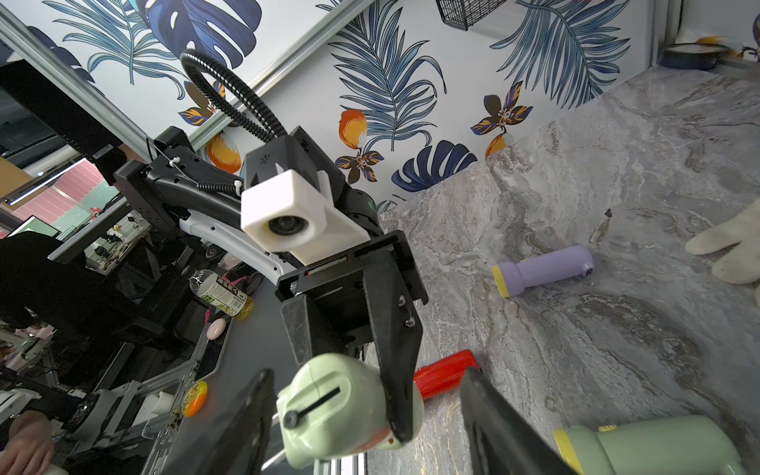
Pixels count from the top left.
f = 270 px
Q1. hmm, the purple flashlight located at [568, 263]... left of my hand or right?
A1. Confirmed: right.

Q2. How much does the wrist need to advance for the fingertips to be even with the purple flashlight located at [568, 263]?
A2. 24 centimetres more.

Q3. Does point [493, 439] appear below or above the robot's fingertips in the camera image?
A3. In the camera image, point [493, 439] is below the robot's fingertips.

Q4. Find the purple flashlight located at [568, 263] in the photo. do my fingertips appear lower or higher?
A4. In the photo, the fingertips appear lower than the purple flashlight located at [568, 263].

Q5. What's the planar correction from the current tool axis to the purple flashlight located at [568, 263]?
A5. Move the gripper 27 centimetres to the right and 11 centimetres down.

